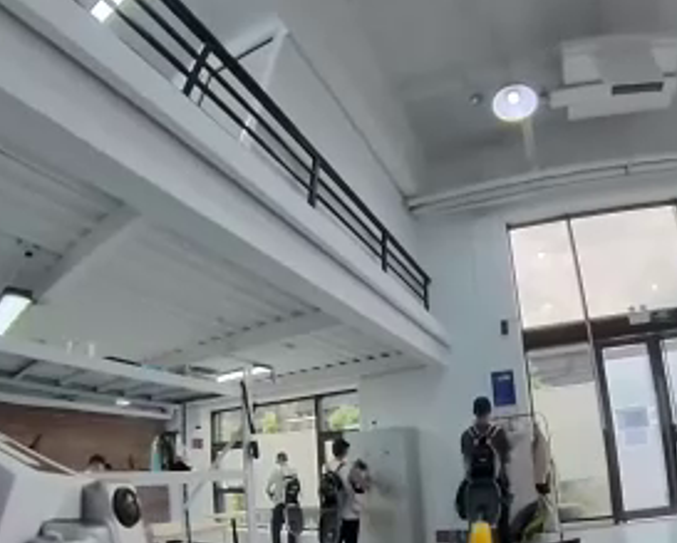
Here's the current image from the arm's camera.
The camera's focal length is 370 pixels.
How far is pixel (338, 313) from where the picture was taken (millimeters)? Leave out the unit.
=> 3182
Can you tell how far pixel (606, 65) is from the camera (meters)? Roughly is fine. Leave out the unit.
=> 3.34
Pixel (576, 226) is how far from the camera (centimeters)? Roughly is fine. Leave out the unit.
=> 471
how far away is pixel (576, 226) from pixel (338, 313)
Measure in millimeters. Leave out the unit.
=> 3809
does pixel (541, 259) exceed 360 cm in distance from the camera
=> yes
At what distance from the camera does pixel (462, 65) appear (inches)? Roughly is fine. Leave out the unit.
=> 175
